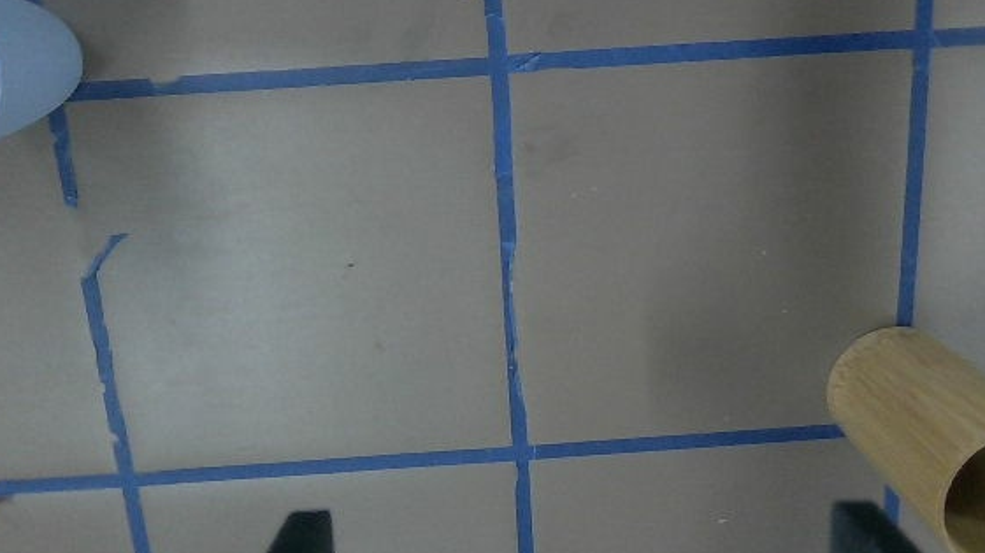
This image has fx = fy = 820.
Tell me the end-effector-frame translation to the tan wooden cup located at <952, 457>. 19.3 centimetres right, 7.5 centimetres down, 21.7 centimetres forward.
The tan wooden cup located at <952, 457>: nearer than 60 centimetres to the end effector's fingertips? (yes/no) Yes.
